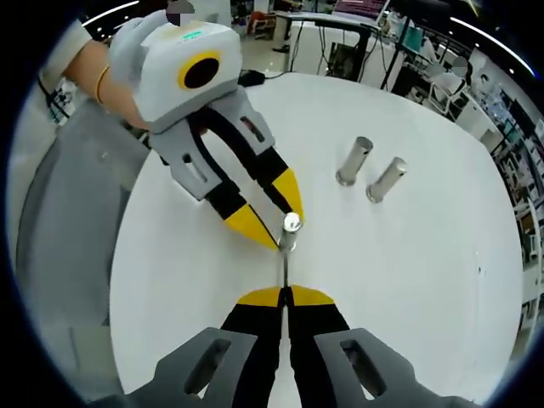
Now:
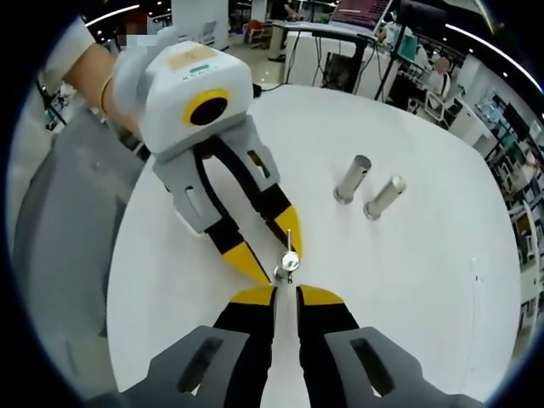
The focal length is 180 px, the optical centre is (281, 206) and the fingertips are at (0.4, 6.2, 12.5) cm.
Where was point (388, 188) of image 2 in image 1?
[389, 170]
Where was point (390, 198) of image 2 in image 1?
[392, 180]
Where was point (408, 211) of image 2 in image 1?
[411, 196]
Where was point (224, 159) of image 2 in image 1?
[219, 129]
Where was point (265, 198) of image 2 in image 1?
[261, 163]
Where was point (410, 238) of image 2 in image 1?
[414, 222]
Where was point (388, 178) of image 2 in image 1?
[390, 161]
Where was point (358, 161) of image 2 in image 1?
[359, 143]
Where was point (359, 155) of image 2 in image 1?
[360, 137]
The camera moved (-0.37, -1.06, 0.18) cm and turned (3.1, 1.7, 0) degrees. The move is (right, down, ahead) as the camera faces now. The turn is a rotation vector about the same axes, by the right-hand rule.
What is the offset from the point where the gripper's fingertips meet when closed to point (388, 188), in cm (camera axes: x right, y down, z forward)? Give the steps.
In image 1: (389, 170)
Lens distortion: too large to triangulate
Depth by eye: about 16.3 cm
Right of the camera: about 11.0 cm
Down from the camera: about -1.9 cm
Offset = (right, down, depth) - fingertips = (11.0, -1.9, 16.3) - (0.4, 6.2, 12.5) = (10.6, -8.1, 3.8) cm
Between the fingers? no
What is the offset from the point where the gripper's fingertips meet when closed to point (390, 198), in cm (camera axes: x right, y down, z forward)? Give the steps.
In image 1: (392, 180)
Lens distortion: too large to triangulate
Depth by eye: about 16.6 cm
Right of the camera: about 11.6 cm
Down from the camera: about -0.9 cm
Offset = (right, down, depth) - fingertips = (11.6, -0.9, 16.6) - (0.4, 6.2, 12.5) = (11.2, -7.1, 4.1) cm
Between the fingers? no
